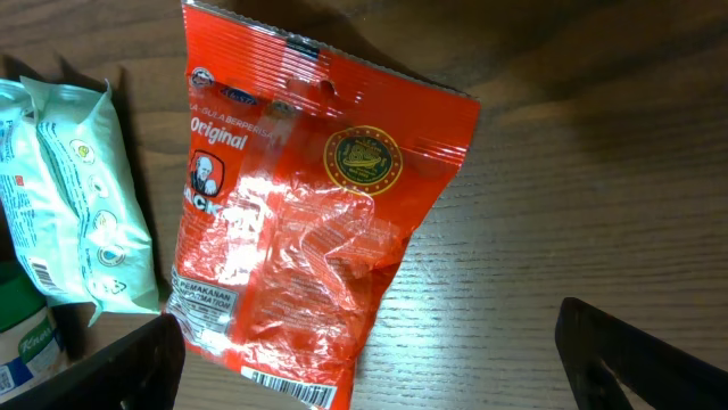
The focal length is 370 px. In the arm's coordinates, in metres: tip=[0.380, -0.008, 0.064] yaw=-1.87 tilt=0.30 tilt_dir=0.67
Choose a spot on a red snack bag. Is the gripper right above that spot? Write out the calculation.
Red snack bag: pixel (332, 140)
Going straight down, the gripper lands at: (395, 254)
Offset right in the picture: about -0.023 m
Offset up in the picture: about 0.045 m
Picture right, in the arm's axes = (cos(yaw), sin(yaw)) = (cos(-1.87), sin(-1.87)) = (-0.295, -0.956)
Picture up, in the arm's axes = (-sin(yaw), cos(yaw)) = (0.956, -0.295)
Move = offset right * picture right + offset up * picture up = -0.023 * (-0.295, -0.956) + 0.045 * (0.956, -0.295) = (0.050, 0.009) m
Goal = tip + move = (0.380, -0.008) + (0.050, 0.009) = (0.430, 0.001) m
Length of the move = sqrt(0.050^2 + 0.009^2) = 0.051 m
Lined up (within 0.02 m)? 0.051 >= 0.02, so no
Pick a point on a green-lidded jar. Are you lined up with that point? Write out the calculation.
Green-lidded jar: pixel (34, 360)
Going straight down, the gripper lands at: (395, 254)
Offset right in the picture: about -0.208 m
Offset up in the picture: about -0.086 m
Picture right, in the arm's axes = (cos(yaw), sin(yaw)) = (cos(-1.87), sin(-1.87)) = (-0.295, -0.956)
Picture up, in the arm's axes = (-sin(yaw), cos(yaw)) = (0.956, -0.295)
Move = offset right * picture right + offset up * picture up = -0.208 * (-0.295, -0.956) + (-0.086) * (0.956, -0.295) = (-0.021, 0.224) m
Goal = tip + move = (0.380, -0.008) + (-0.021, 0.224) = (0.359, 0.216) m
Length of the move = sqrt((-0.021)^2 + 0.224^2) = 0.225 m
Lined up (within 0.02 m)? 0.225 >= 0.02, so no
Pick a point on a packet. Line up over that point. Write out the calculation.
Packet: pixel (82, 240)
Going straight down, the gripper lands at: (395, 254)
Offset right in the picture: about -0.163 m
Offset up in the picture: about -0.011 m (measured in the arm's xy plane; from this camera angle, the point appears above the landing spot)
Picture right, in the arm's axes = (cos(yaw), sin(yaw)) = (cos(-1.87), sin(-1.87)) = (-0.295, -0.956)
Picture up, in the arm's axes = (-sin(yaw), cos(yaw)) = (0.956, -0.295)
Move = offset right * picture right + offset up * picture up = -0.163 * (-0.295, -0.956) + (-0.011) * (0.956, -0.295) = (0.038, 0.159) m
Goal = tip + move = (0.380, -0.008) + (0.038, 0.159) = (0.418, 0.151) m
Length of the move = sqrt(0.038^2 + 0.159^2) = 0.163 m
Lined up before the move (within 0.02 m)? 0.163 >= 0.02, so no
